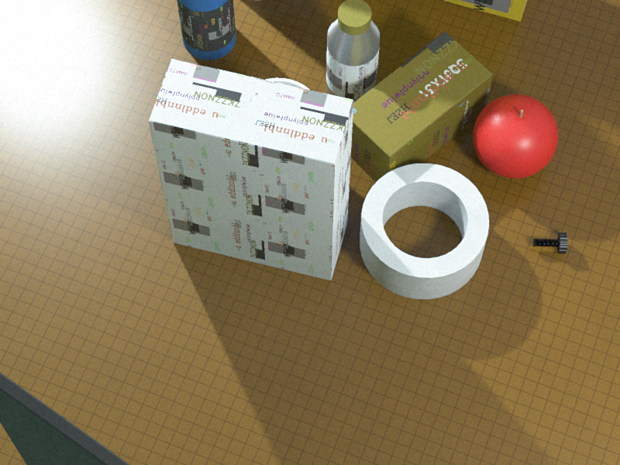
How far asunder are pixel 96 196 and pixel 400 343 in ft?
1.032

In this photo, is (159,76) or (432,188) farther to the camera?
(159,76)

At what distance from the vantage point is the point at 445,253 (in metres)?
1.301

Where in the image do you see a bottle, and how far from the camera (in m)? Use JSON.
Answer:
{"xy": [352, 51], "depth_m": 1.285}

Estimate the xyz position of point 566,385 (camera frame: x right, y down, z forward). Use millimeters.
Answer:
(224, 134, 1245)

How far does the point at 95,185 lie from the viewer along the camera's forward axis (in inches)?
52.40

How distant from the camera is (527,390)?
1.243m

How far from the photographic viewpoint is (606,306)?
127.8 centimetres

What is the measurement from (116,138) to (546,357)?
0.450 meters

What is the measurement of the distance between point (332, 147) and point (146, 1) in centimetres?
40.7

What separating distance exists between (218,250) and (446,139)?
24.1 centimetres

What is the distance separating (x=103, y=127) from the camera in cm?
135.8

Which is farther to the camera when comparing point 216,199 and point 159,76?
point 159,76

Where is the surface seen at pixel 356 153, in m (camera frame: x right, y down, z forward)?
(0.043, -0.074, 1.326)

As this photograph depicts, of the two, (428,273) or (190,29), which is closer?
(428,273)

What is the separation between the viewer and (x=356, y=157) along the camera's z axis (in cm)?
133.3

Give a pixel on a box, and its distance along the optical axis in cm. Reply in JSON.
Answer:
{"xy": [253, 167], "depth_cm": 113.0}

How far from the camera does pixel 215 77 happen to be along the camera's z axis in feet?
3.683

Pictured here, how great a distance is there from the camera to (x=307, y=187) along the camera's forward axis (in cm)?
113.5
